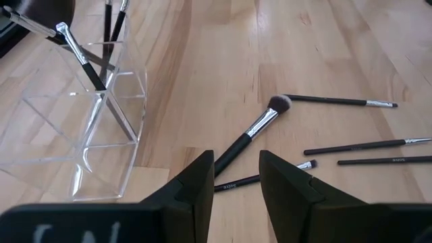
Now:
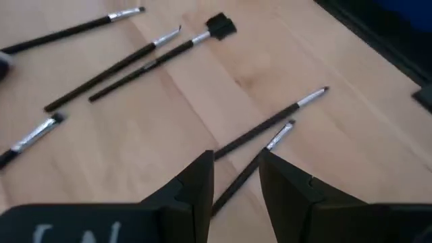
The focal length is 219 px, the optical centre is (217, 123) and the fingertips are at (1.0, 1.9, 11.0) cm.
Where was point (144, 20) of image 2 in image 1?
[394, 115]
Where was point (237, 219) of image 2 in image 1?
out of view
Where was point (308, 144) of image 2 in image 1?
out of view
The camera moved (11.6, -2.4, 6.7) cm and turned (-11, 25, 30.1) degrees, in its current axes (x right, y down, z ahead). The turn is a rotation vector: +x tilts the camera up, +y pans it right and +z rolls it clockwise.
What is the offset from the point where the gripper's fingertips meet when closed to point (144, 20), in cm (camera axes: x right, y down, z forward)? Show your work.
Same point in image 1: (394, 115)
Lens distortion: small
Without the rotation = (394, 115) rotated by (11, -25, -30.1) degrees = (248, 25)
Shift in x = 248 − 144 = 104 px
Pixels from centre = 248 − 217 = 31 px
Depth = (focal length × move right − pixels from centre × move ahead) / shift = (219 × 11.6 − 31 × 6.7) / 104 = (2540.4 − 207.7) / 104 = 2332.7 / 104 = 22.4 cm
Right of the camera = (x − centre x) × depth / focal length = (144 − 217) × 22.4 / 219 = -7.5 cm
Down from the camera = (y − centre y) × depth / focal length = (20 − 123) × 22.4 / 219 = -10.5 cm
From the fingertips = (right, down, depth) − fingertips = (-7.5, -10.5, 22.4) − (1.0, 1.9, 11.0) = (-8.5, -12.4, 11.4) cm
Between the fingers? no
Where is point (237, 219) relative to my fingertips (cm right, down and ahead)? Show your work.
Same point in image 1: out of view, so can't triangulate
Depth ≈ 14.4 cm
Right of the camera = (x − centre x) × depth / focal length = (237 − 217) × 14.4 / 219 = 1.3 cm
Down from the camera = (y − centre y) × depth / focal length = (219 − 123) × 14.4 / 219 = 6.3 cm
From the fingertips = (right, down, depth) − fingertips = (1.3, 6.3, 14.4) − (1.0, 1.9, 11.0) = (0.3, 4.4, 3.4) cm
Between the fingers? no
